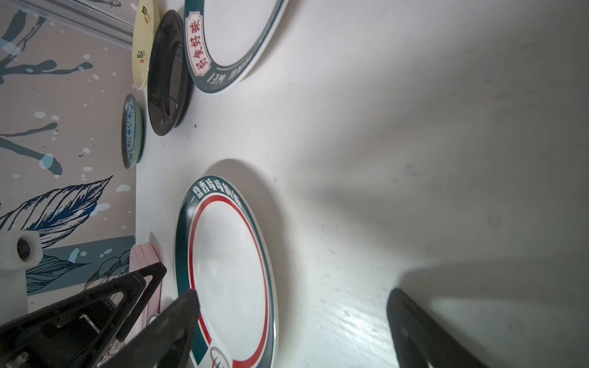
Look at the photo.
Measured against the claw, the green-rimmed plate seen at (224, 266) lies left.
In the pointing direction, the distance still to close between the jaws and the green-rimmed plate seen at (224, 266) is 8.6 centimetres.
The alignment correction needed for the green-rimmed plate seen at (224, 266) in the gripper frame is 6.7 centimetres to the left and 7.6 centimetres down.
